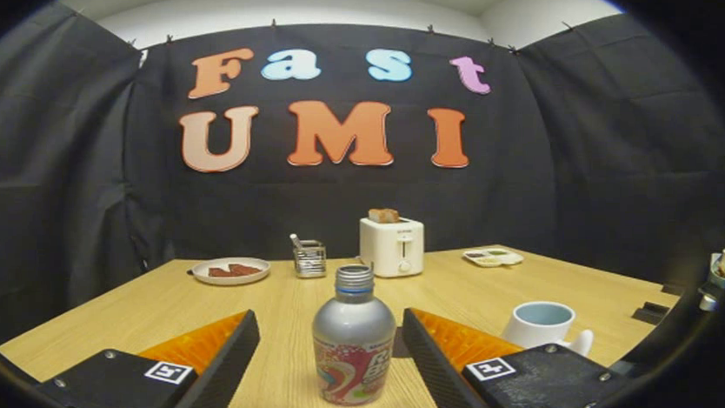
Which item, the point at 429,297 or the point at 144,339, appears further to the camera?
the point at 429,297

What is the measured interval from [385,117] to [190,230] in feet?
2.367

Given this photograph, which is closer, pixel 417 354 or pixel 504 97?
pixel 417 354

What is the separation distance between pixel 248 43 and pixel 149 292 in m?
0.918

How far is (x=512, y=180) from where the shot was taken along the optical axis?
930mm

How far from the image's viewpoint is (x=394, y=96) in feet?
2.777

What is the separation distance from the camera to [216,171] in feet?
2.518

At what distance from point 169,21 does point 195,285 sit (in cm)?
133.5

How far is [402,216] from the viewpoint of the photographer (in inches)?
33.70

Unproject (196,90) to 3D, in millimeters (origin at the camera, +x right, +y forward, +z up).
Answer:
(-523, 750, 442)

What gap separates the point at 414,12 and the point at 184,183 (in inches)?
52.34

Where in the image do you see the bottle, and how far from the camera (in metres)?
[353,348], 0.181 metres

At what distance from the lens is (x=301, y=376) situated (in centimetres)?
24.5

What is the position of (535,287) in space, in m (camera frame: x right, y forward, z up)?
(0.363, 0.485, -0.186)

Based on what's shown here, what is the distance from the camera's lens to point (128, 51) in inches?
24.22

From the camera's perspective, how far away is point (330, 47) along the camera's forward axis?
815mm

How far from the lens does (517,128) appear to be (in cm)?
93.7

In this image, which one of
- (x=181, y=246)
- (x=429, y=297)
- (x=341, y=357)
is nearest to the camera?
(x=341, y=357)
